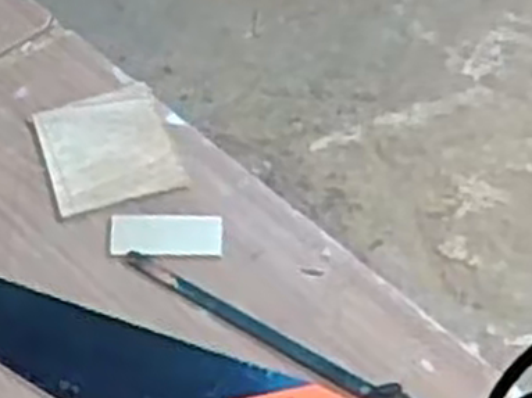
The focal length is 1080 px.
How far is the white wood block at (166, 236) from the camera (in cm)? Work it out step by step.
Edge pixels: (108, 236), (224, 236)
Physical span ≈ 9.8 cm
Span in pixels = 224 - 108 = 116 px
Distance = focal length × physical span / span in pixels = 1080 × 9.8 / 116 = 91.2 cm
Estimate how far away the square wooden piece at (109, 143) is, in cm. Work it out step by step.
Edge pixels: (43, 168), (169, 132)
Physical span ≈ 12.2 cm
Span in pixels = √((169 - 43)² + (168 - 132)²) = 131 px
Distance = focal length × physical span / span in pixels = 1080 × 12.2 / 131 = 100.6 cm
